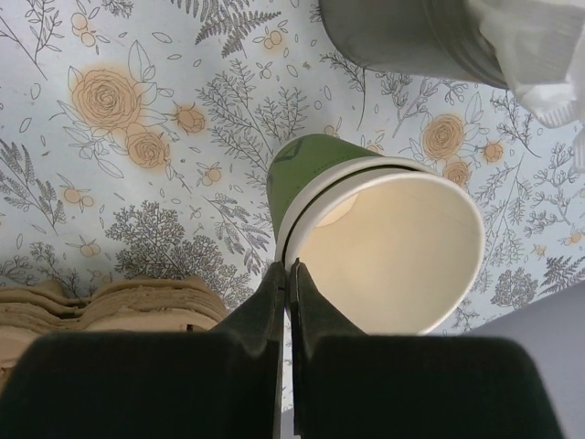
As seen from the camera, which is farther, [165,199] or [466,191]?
[466,191]

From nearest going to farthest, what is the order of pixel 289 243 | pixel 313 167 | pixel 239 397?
pixel 239 397
pixel 289 243
pixel 313 167

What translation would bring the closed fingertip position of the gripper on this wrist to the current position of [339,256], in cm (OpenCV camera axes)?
(2.8, -0.1, 5.2)

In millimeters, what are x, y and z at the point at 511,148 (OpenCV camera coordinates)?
(201, -69, 327)

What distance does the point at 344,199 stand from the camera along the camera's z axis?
13.0cm

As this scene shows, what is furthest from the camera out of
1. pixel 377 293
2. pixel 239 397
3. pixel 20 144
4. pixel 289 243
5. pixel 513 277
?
pixel 513 277

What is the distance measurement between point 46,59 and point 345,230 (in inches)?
8.67

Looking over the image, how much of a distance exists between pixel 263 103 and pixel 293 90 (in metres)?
0.025

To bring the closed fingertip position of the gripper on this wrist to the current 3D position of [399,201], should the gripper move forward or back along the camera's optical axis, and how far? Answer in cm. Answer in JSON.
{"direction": "forward", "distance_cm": 3.2}

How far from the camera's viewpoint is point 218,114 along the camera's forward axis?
26.5 cm

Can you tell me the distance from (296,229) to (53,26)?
21.5cm

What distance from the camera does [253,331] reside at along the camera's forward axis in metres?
0.079

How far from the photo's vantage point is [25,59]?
0.227 meters

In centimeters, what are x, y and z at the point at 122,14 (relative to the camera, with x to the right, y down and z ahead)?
(-10.8, -13.3, 22.7)

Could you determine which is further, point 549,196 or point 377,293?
point 549,196

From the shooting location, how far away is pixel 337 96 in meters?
0.276

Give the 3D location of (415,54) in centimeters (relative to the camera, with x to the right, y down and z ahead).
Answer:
(5.9, -8.2, 17.2)

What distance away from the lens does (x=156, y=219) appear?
0.289m

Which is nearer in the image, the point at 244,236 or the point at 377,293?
the point at 377,293

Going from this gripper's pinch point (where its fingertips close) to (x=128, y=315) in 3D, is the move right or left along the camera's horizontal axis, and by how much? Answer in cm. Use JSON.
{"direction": "left", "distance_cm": 10.4}

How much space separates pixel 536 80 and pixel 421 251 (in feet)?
0.340

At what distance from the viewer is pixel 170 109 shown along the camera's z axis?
256mm

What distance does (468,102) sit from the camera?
30.0 centimetres

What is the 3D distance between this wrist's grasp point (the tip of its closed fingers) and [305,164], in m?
0.055

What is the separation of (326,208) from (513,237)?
12.96 inches

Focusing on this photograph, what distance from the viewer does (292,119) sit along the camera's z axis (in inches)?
10.89

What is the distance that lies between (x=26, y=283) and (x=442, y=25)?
1.113 feet
